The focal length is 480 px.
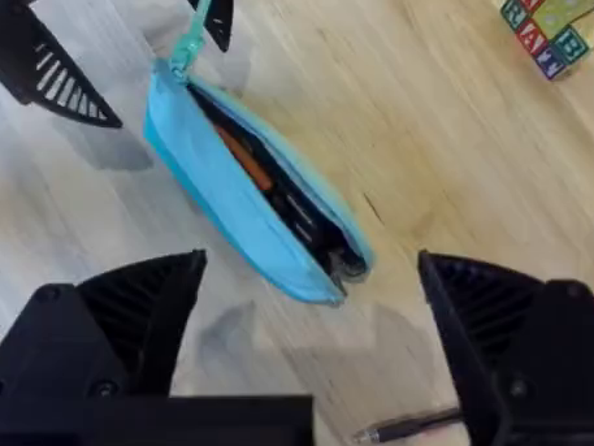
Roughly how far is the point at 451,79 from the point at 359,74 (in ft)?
0.298

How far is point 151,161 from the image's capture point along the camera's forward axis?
0.418 meters

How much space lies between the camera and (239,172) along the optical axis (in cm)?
34.3

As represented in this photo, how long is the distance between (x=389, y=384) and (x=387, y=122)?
0.233 meters

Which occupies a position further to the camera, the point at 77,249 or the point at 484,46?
the point at 484,46

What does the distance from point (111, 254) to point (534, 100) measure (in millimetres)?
418

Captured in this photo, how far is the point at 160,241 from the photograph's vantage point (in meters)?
0.405

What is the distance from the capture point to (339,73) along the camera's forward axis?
449 millimetres

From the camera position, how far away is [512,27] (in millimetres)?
471

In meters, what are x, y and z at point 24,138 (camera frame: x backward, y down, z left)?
(-0.414, -0.073, 0.235)

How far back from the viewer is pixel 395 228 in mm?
422

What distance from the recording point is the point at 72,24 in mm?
438

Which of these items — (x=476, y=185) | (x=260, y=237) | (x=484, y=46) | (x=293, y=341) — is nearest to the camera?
(x=260, y=237)

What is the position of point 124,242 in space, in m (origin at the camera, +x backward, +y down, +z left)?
(-0.402, 0.016, 0.145)

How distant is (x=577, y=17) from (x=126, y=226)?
429mm

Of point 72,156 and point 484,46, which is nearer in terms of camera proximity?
point 72,156

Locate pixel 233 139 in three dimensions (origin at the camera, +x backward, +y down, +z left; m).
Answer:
(-0.380, -0.067, 0.051)

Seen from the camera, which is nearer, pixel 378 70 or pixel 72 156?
pixel 72 156

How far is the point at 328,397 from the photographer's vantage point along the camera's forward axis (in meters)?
0.389

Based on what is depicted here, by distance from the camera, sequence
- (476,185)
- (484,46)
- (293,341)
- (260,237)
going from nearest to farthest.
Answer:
(260,237)
(293,341)
(476,185)
(484,46)

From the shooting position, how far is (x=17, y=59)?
28.6cm

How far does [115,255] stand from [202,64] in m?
0.189

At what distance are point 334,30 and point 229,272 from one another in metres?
0.252
